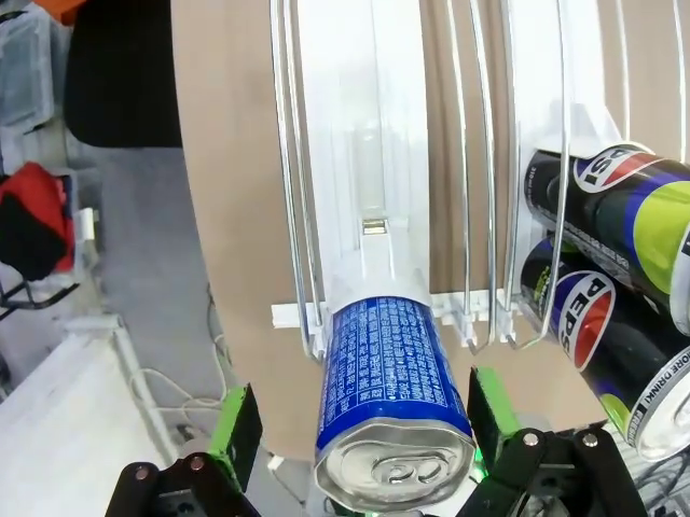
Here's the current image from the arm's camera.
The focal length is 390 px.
Operator: How far off is pixel column 195, row 149 from whoever took this picture? Answer in a sentence.
Robot: That's 20.8 cm.
Operator: Okay, pixel column 219, row 141 versus pixel column 122, row 294: which one's closer to the camera? Answer in a sentence.
Robot: I'd say pixel column 219, row 141.
Operator: is pixel column 595, row 414 nearer to camera compared to pixel column 285, row 100
Yes or no?
Robot: no
Operator: In the actual world, pixel column 122, row 294 is how far from pixel column 490, row 45? Answer in a sentence.
Robot: It's about 142.1 cm.
Operator: Distance between pixel column 219, row 141 and pixel column 606, row 23 please
Tell me briefly.
Robot: approx 25.4 cm
Operator: Let me know the depth of pixel column 606, row 23. Tell me briefly.
Robot: About 17.0 cm from the camera.
Operator: What's the depth of pixel column 490, row 45 in this frame? Answer in a sentence.
Robot: I'd estimate 18.3 cm.
Operator: how far apart pixel column 195, row 149 and pixel column 285, row 100
Tell me briefly.
Robot: About 6.0 cm apart.
